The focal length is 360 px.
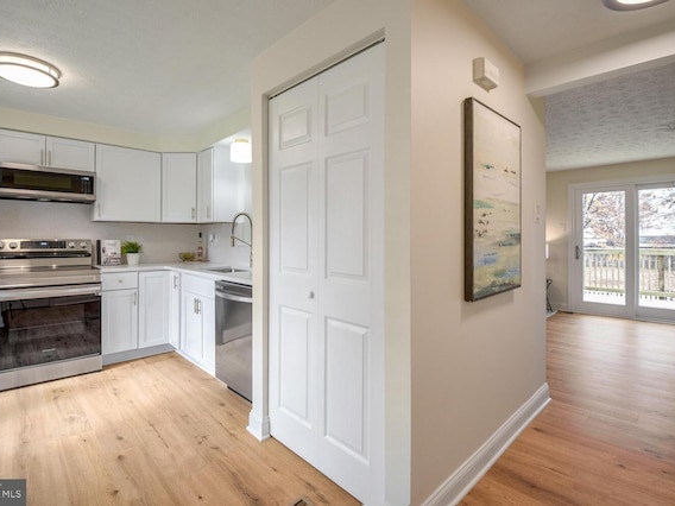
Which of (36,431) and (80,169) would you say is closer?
(36,431)

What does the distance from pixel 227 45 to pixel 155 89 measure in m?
0.96

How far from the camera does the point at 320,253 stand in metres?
1.87

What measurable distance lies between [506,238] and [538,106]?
3.77ft

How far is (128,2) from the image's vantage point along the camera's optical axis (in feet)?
5.73

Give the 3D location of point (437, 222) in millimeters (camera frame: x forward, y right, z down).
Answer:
(1577, 432, -131)

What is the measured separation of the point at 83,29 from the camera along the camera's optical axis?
195 cm

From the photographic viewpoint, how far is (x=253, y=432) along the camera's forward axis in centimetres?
225

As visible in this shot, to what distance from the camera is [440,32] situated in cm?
156

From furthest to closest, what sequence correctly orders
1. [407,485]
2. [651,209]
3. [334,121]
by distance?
1. [651,209]
2. [334,121]
3. [407,485]

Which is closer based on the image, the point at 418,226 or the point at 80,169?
the point at 418,226

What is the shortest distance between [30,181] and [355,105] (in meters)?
3.14

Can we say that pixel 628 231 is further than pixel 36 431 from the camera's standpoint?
Yes

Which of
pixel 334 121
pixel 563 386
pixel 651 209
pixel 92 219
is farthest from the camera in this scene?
pixel 651 209

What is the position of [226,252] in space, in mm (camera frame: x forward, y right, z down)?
(4135, -1288, -7)

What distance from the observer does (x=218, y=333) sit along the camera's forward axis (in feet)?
9.51

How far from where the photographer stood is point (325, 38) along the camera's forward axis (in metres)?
1.77

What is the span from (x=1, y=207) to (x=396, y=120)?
3.81 m

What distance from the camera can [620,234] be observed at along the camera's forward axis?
18.3 feet

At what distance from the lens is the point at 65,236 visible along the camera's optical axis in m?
3.59

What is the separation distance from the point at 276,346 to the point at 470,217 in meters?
1.31

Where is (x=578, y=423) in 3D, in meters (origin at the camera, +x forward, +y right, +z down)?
(2.45, 1.59, 1.13)

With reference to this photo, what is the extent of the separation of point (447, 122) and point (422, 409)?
4.06ft
